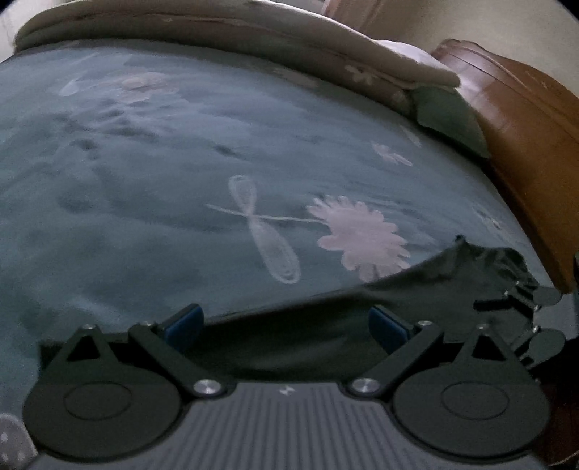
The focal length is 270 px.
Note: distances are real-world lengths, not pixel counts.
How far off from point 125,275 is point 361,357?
0.207 meters

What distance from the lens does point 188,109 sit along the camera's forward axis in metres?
0.375

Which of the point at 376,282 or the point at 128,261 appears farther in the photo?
the point at 376,282

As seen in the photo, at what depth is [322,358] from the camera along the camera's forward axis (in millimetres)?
199

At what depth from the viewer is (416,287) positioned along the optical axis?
0.931 feet

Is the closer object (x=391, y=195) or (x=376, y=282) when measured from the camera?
(x=376, y=282)

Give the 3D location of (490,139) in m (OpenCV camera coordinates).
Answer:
(0.951, -0.480, 0.920)

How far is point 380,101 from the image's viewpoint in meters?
0.875

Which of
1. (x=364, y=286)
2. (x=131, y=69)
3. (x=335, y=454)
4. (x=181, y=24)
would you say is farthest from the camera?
(x=181, y=24)

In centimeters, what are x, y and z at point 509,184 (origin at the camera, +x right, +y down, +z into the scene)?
(93.2, -24.3, 81.8)

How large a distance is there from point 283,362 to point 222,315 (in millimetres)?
59

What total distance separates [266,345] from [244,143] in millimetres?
278

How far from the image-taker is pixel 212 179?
0.288 meters

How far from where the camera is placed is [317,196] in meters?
0.342

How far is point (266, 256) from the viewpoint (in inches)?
9.85

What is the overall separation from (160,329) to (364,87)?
1016 millimetres

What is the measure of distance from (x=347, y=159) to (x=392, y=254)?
0.681ft

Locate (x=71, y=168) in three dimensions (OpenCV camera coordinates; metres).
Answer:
(-0.241, -0.083, 0.222)

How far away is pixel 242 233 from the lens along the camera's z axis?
25.7 centimetres

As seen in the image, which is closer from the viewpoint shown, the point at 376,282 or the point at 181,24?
the point at 376,282

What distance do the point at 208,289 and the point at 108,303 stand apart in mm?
83

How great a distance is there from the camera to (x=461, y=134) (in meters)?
0.860

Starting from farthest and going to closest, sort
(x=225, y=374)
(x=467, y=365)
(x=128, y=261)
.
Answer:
(x=128, y=261), (x=225, y=374), (x=467, y=365)
